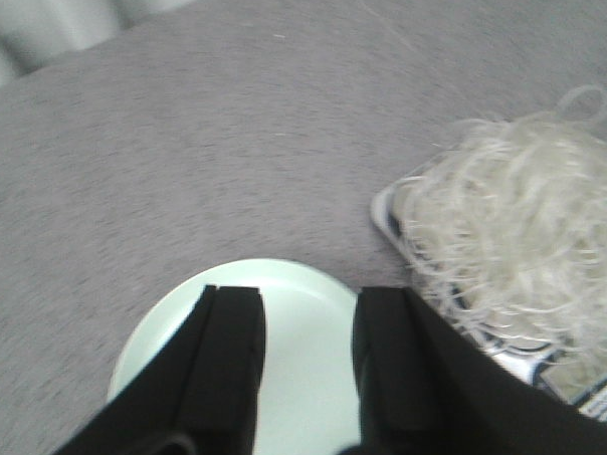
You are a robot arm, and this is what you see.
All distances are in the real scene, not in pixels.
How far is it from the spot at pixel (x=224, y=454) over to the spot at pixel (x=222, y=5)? 52.2 centimetres
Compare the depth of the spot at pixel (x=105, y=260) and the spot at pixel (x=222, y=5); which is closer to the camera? the spot at pixel (x=105, y=260)
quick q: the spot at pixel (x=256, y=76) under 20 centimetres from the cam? no
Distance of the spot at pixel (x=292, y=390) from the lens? 33.2 centimetres
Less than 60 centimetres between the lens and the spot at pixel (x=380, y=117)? yes
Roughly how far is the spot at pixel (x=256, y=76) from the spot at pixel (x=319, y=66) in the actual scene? 6.0 centimetres
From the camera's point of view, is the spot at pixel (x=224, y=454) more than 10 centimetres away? no
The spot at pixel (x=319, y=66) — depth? 46.7 centimetres
